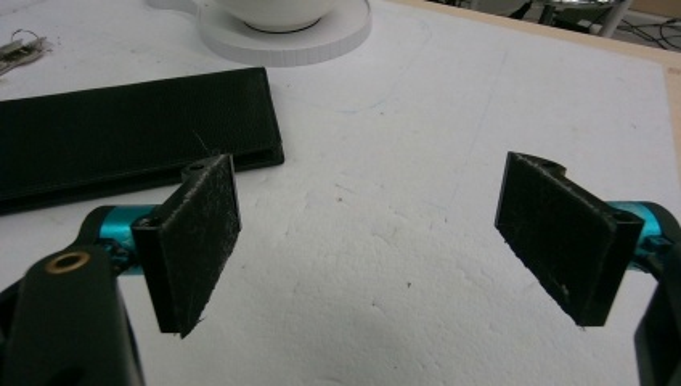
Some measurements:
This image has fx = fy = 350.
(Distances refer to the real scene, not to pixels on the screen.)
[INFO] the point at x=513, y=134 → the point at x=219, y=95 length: 20cm
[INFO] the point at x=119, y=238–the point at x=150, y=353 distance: 10cm
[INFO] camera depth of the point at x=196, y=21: 35cm
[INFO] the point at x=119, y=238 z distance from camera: 8cm
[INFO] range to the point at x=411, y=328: 15cm
